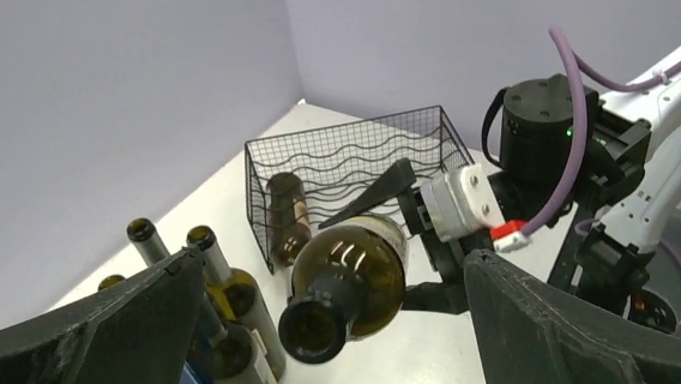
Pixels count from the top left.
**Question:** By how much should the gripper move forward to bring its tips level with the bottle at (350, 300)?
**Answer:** Around 1.1 inches forward.

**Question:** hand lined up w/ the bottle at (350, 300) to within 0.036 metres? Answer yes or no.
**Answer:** No

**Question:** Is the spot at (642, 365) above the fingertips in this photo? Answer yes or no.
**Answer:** No.

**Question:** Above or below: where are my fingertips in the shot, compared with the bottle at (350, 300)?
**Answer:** In the shot, the fingertips are above the bottle at (350, 300).

